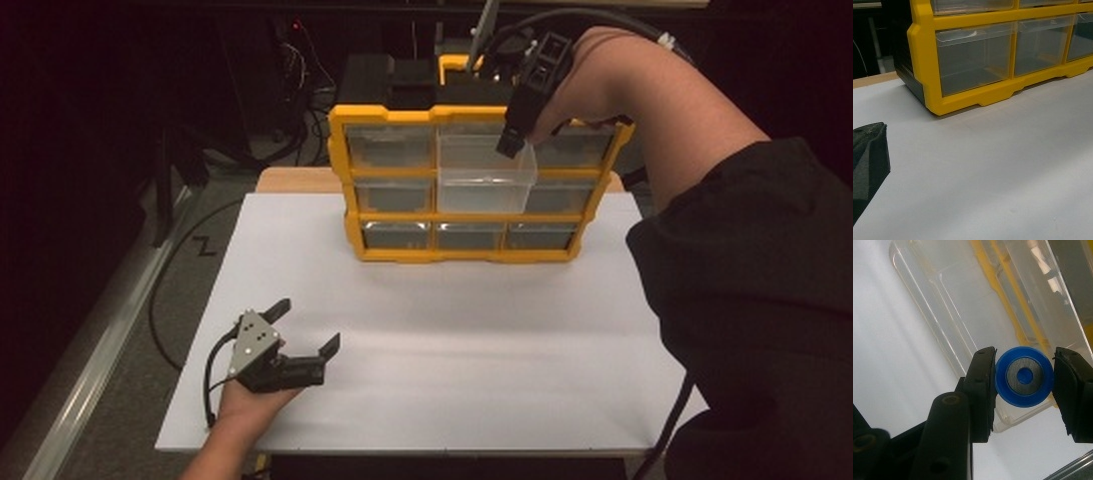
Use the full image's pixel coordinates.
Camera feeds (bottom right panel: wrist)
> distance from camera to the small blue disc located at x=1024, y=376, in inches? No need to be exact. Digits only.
4
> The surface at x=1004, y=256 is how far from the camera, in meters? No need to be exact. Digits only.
0.27
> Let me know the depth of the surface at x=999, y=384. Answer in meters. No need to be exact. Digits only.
0.09
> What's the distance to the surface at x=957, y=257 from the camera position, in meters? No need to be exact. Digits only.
0.39
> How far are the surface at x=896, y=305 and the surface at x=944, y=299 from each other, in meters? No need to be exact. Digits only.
0.08
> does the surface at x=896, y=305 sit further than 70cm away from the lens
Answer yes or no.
No
